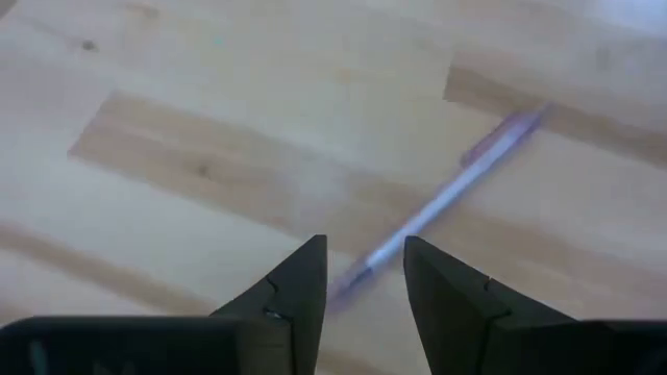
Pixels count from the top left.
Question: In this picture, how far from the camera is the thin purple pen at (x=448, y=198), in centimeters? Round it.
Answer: about 15 cm

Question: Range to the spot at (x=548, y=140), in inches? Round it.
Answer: about 6 in

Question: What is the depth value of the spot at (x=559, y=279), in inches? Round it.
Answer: about 6 in

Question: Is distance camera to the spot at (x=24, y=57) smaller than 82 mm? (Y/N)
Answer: N

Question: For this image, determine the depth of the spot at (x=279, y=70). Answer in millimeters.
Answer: about 169 mm

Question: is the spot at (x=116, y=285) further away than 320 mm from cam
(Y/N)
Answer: N

